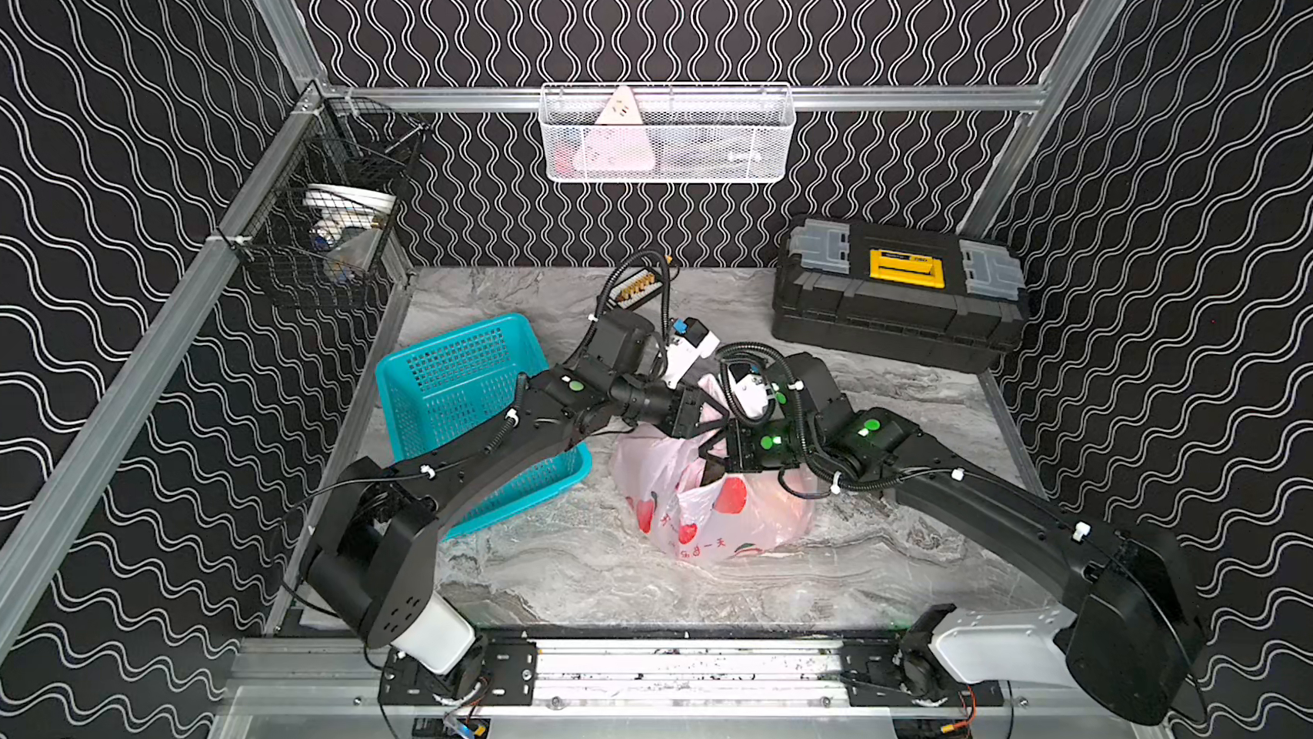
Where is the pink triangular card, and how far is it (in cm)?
(601, 148), 88.9 cm
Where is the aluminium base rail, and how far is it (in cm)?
(618, 676), 76.9 cm
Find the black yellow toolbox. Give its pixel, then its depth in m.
(971, 292), 0.955 m
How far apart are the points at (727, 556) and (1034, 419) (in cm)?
61.0
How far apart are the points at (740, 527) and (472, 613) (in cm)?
40.1
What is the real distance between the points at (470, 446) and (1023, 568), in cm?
52.1
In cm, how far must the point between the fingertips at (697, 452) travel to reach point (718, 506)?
8.0
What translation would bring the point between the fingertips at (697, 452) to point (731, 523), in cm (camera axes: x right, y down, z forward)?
4.6, 9.7, -0.2
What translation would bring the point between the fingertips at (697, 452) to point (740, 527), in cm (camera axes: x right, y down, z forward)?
5.6, 9.8, -1.8
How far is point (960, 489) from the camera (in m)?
0.518
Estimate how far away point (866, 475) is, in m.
0.578
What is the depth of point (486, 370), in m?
1.053
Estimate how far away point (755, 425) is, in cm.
70.0
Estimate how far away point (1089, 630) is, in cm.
42.7
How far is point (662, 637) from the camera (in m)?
0.802
